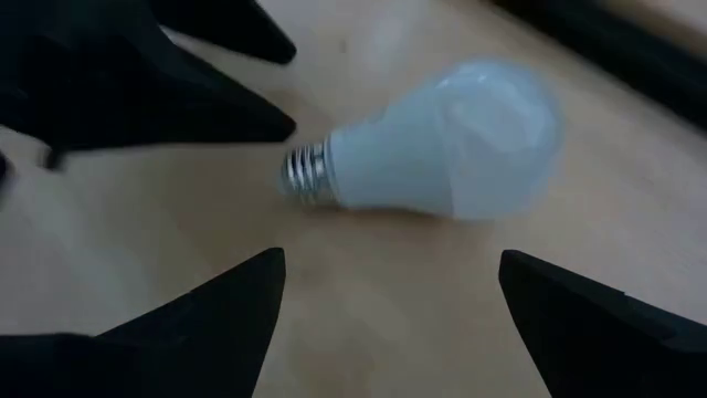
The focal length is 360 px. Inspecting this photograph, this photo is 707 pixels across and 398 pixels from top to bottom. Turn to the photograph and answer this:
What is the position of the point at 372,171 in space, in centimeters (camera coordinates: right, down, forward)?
(0.6, -1.0, 12.3)

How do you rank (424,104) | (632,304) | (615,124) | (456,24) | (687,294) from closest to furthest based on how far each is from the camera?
(632,304), (424,104), (687,294), (615,124), (456,24)

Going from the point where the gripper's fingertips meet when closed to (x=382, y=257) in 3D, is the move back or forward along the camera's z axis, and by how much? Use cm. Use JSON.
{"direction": "forward", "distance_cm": 3.6}

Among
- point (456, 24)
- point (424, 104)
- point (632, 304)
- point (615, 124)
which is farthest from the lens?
point (456, 24)

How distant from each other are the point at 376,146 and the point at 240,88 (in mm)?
51

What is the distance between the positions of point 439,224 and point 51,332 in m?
0.154

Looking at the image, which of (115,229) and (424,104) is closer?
(424,104)

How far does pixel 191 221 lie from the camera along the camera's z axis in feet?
0.496

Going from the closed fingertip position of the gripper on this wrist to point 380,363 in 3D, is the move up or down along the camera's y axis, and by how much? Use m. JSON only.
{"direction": "down", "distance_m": 0.039}

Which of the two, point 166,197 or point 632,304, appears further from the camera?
point 166,197

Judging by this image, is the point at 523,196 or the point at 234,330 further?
the point at 523,196

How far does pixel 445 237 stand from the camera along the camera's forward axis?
0.149m

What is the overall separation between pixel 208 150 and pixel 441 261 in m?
0.116

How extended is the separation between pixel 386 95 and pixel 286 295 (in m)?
0.110

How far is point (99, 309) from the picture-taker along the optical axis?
0.442 feet

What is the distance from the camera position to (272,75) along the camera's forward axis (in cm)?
18.9

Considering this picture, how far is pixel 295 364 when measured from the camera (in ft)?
0.415

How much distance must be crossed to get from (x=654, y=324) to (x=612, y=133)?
144 millimetres

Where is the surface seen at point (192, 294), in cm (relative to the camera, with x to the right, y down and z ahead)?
(-3.4, 1.9, 7.5)

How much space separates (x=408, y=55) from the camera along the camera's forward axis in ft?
0.648

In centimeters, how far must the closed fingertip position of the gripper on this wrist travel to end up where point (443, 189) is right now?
3.0

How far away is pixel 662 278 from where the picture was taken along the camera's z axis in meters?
0.141

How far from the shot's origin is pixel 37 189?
0.158 metres

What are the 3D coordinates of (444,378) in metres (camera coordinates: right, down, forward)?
(0.031, 0.062, 0.125)

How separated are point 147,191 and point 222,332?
113mm

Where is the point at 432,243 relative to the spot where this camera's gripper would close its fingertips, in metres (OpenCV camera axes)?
(0.021, -0.001, 0.039)

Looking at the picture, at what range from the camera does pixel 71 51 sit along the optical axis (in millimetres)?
83
